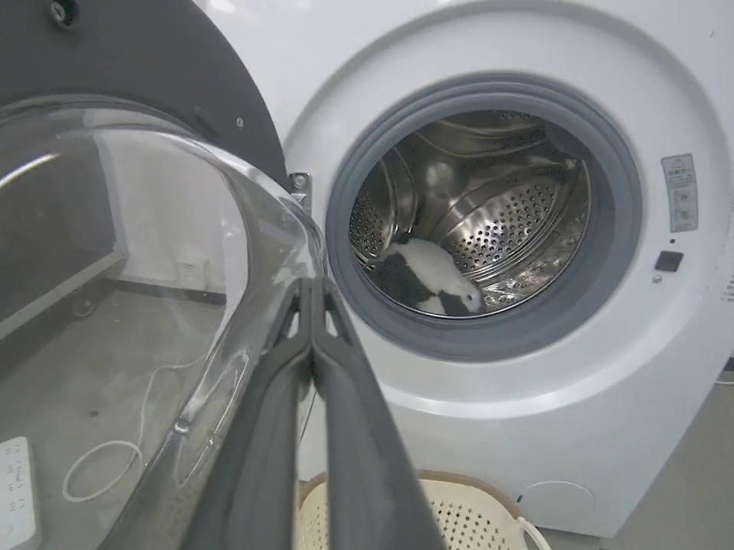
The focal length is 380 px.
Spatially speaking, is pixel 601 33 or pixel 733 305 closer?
pixel 601 33

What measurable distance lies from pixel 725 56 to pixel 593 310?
0.890 feet

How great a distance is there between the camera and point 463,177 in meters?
0.78

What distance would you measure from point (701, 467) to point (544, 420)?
53.3 cm

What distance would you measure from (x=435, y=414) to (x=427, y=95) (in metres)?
0.41

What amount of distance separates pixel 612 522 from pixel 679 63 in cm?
62.4

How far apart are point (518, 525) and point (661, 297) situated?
1.080 ft

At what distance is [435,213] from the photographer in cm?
81.9

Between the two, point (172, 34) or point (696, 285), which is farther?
point (696, 285)

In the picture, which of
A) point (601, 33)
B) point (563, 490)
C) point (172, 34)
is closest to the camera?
point (172, 34)

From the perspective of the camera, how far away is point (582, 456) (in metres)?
0.55

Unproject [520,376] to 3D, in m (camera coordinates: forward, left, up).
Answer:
(0.519, -0.198, -0.132)

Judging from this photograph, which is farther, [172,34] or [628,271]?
[628,271]

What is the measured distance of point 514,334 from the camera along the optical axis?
0.51 metres

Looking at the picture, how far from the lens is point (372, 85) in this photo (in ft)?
1.26

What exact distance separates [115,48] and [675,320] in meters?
0.58

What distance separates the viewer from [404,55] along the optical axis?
369 millimetres

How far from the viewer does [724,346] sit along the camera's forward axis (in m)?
0.45

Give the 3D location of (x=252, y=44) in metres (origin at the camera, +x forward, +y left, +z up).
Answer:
(0.359, 0.115, 0.234)

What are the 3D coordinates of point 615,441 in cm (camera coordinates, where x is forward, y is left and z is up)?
(52.8, -32.3, -21.9)

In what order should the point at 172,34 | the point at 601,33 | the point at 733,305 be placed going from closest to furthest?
the point at 172,34, the point at 601,33, the point at 733,305

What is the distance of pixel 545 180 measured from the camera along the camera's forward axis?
0.73 metres

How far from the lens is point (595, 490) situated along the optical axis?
57.3cm
